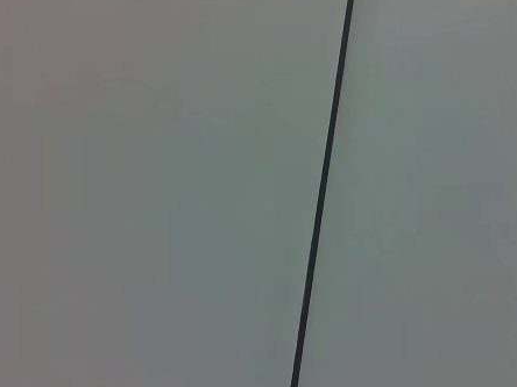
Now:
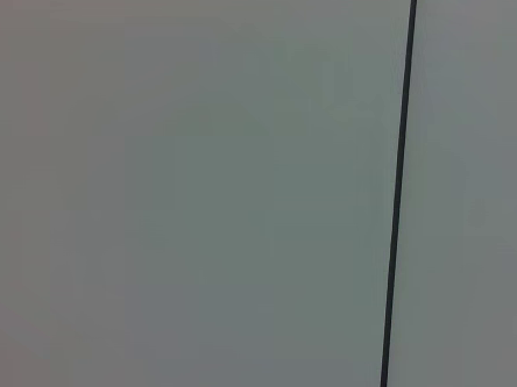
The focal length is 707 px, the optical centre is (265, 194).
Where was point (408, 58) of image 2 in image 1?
[325, 174]
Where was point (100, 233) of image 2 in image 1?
out of view
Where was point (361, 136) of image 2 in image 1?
[273, 249]
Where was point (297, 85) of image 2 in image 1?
[211, 191]
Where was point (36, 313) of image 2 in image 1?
out of view
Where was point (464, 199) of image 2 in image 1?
[374, 323]
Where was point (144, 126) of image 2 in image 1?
[45, 221]
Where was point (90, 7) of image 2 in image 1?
[0, 93]
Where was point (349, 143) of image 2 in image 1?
[261, 256]
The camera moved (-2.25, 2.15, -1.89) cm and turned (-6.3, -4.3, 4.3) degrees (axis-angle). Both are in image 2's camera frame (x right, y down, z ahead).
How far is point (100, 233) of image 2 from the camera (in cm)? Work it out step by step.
Same point in image 1: out of view, so can't triangulate
Estimated depth ≈ 45.4 cm
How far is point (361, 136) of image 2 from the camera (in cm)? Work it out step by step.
Same point in image 1: (273, 249)
Lens distortion: small
Corrected for the turn = (273, 249) rotated by (6.3, 4.3, -4.3) degrees = (327, 168)
Disparity in x = 327 - 361 = -34 px
Pixels from centre = 327 - 265 = 62 px
Depth = (focal length × move right - pixels from centre × move ahead) / disparity = (707 × (-2.25) - 62 × (-1.89)) / (-34) = (-1590.75 - (-117.18)) / (-34) = -1473.57 / (-34) = 43.3 cm
